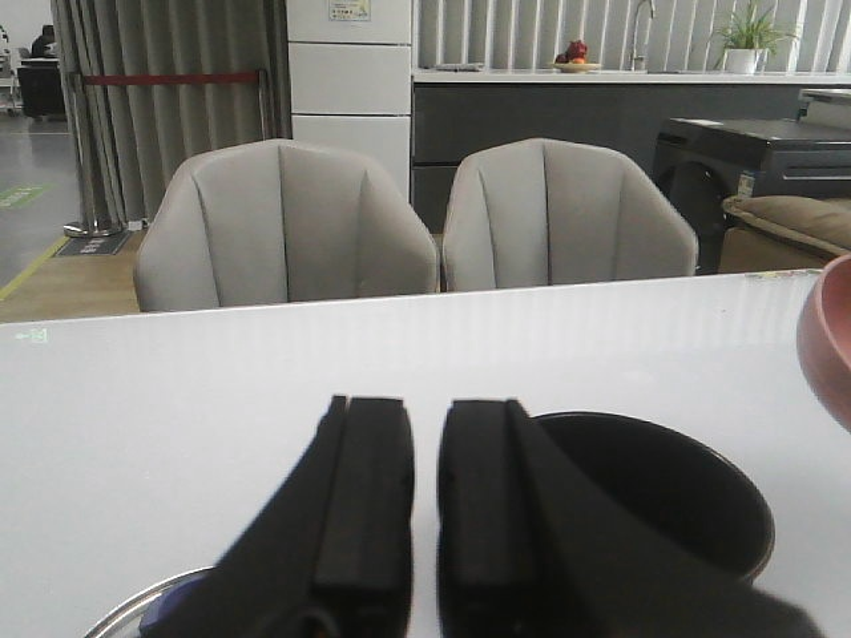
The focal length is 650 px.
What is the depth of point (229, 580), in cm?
6.9
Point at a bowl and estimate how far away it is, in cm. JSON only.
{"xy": [672, 481], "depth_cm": 43.5}
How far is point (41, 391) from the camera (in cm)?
65.4
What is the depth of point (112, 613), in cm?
40.4
